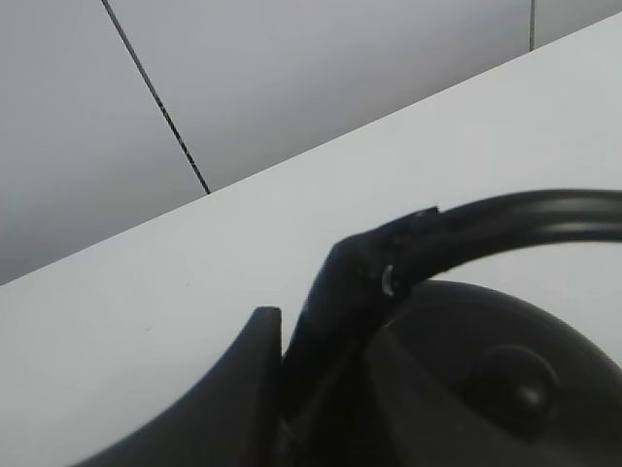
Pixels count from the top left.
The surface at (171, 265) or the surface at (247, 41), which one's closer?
The surface at (171, 265).
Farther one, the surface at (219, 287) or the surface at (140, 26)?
The surface at (140, 26).
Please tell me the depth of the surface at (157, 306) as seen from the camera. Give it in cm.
Roughly 34.6 cm.
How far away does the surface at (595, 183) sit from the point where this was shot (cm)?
Roughly 29.7 cm.
